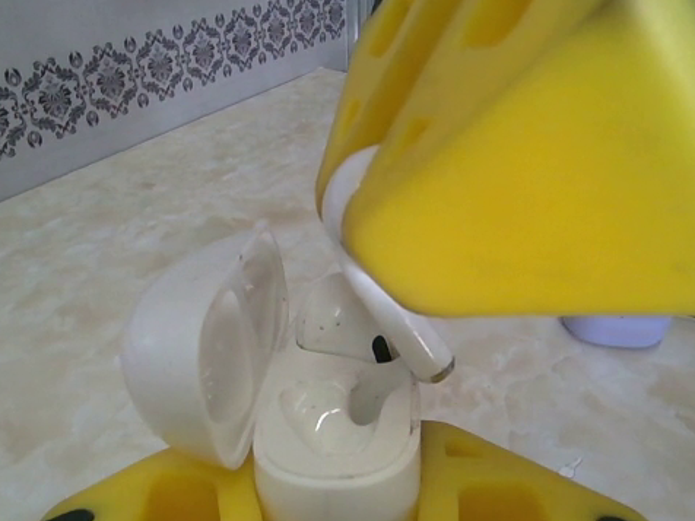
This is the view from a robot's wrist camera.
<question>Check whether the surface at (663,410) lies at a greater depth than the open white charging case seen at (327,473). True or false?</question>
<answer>true</answer>
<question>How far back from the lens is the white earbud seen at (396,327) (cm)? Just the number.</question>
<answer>7.2</answer>
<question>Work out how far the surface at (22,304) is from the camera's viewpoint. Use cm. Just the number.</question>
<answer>37.9</answer>
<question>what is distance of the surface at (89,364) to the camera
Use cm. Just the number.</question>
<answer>33.4</answer>
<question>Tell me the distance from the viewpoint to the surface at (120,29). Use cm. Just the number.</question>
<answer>53.6</answer>
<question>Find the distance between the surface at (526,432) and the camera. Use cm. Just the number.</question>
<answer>29.3</answer>
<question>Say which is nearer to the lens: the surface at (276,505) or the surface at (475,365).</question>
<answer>surface at (276,505)</answer>
